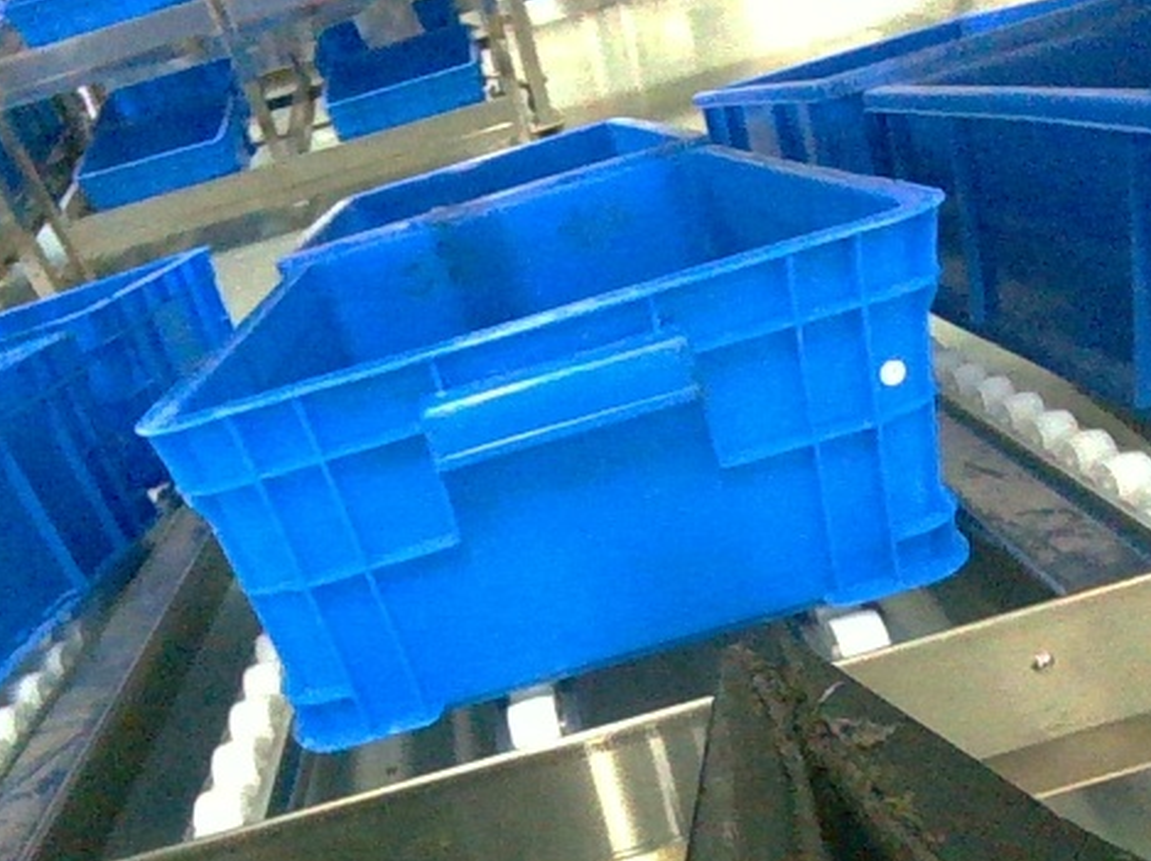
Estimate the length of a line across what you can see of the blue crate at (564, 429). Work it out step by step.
Physical size ≈ 29.1 cm
Edge pixels: (217, 529), (925, 327)
Size in pixels = √((925 - 217)² + (529 - 327)²) = 736 px
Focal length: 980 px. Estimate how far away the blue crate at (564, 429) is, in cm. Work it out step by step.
Depth = focal length × physical size / size in pixels = 980 × 29.1 / 736 = 38.7 cm
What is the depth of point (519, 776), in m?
0.38
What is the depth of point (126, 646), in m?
0.62
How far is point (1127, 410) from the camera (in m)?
0.53
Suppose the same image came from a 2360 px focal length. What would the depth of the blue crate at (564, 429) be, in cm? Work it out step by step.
Depth = focal length × physical size / size in pixels = 2360 × 29.1 / 736 = 93.3 cm
